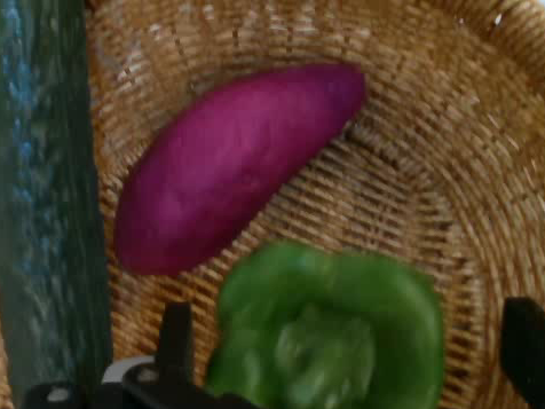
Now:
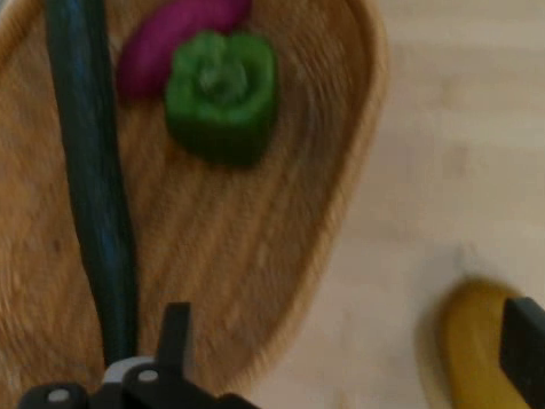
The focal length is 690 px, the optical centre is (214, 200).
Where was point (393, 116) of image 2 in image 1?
out of view
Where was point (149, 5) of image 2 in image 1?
[173, 77]
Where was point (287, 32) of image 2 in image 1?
[431, 149]
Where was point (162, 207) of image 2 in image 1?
out of view
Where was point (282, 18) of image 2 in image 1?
[421, 122]
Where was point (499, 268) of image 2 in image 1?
out of view
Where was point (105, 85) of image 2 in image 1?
[92, 283]
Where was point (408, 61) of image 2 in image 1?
out of view
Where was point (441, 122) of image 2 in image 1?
out of view
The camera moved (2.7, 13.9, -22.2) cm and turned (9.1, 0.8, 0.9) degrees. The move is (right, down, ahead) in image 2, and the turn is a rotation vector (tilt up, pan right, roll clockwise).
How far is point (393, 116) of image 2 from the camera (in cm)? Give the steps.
Match in image 1: out of view, so can't triangulate
Estimated depth ≈ 46.6 cm
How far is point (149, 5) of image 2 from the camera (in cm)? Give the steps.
Match in image 1: (173, 77)
Lens distortion: small
With the camera's turn undone = (173, 77) rotated by (-9.1, -0.8, -0.9) degrees = (163, 189)
Shift in y = 189 - 5 = 184 px
Pixels from centre = 189 - 200 = -11 px
Depth = (focal length × move down - pixels from centre × move ahead) / shift = (690 × 13.9 - (-11) × (-22.2)) / 184 = (9591 - 244.2) / 184 = 9346.8 / 184 = 50.8 cm
